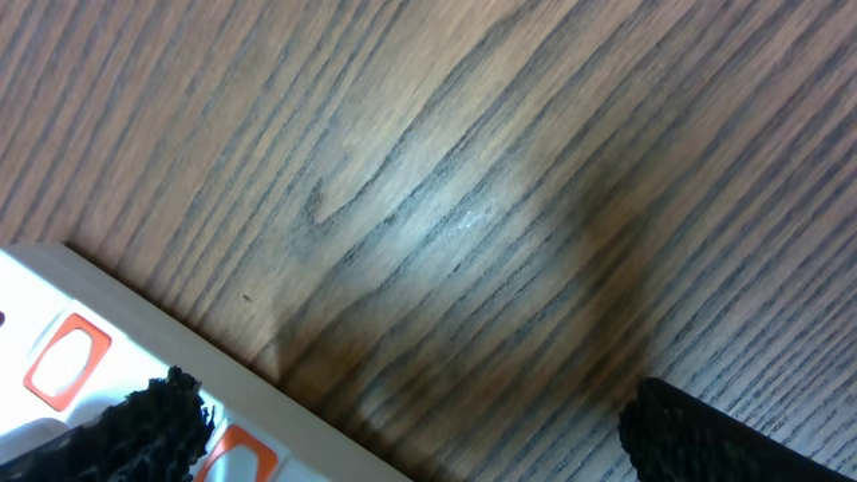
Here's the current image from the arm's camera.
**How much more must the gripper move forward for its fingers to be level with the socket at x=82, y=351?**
1.7 cm

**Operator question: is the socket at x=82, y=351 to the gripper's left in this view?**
yes

